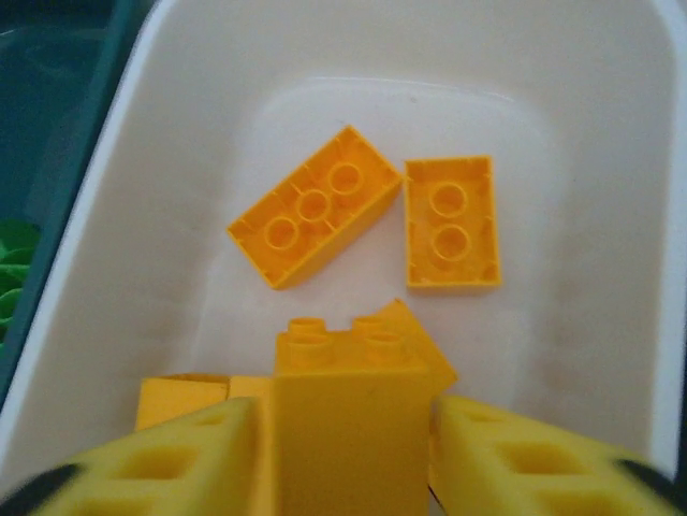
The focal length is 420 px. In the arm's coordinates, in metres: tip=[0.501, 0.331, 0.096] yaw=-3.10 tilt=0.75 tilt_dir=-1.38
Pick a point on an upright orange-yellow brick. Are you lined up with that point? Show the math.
Upright orange-yellow brick: pixel (349, 430)
Going straight down, the gripper lands at: (345, 418)
Offset right in the picture ~ 0.002 m
Offset up in the picture ~ -0.001 m
Picture right, in the arm's axes = (cos(yaw), sin(yaw)) = (cos(-3.10), sin(-3.10)) = (-0.999, -0.042)
Picture up, in the arm's axes = (-sin(yaw), cos(yaw)) = (0.042, -0.999)
Move = offset right * picture right + offset up * picture up = 0.002 * (-0.999, -0.042) + (-0.001) * (0.042, -0.999) = (-0.002, 0.001) m
Goal = tip + move = (0.501, 0.331) + (-0.002, 0.001) = (0.499, 0.332) m
Distance to move = sqrt((-0.002)**2 + 0.001**2) = 0.002 m
Lined up (within 0.02 m)? 0.002 < 0.02, so yes
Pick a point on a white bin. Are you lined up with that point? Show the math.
White bin: pixel (559, 75)
Going straight down, the gripper lands at: (345, 418)
Offset right in the picture ~ 0.072 m
Offset up in the picture ~ 0.108 m
Picture right, in the arm's axes = (cos(yaw), sin(yaw)) = (cos(-3.10), sin(-3.10)) = (-0.999, -0.042)
Picture up, in the arm's axes = (-sin(yaw), cos(yaw)) = (0.042, -0.999)
Move = offset right * picture right + offset up * picture up = 0.072 * (-0.999, -0.042) + 0.108 * (0.042, -0.999) = (-0.067, -0.111) m
Goal = tip + move = (0.501, 0.331) + (-0.067, -0.111) = (0.434, 0.220) m
Distance to move = sqrt((-0.067)**2 + (-0.111)**2) = 0.130 m
Lined up (within 0.02 m)? 0.130 >= 0.02, so no
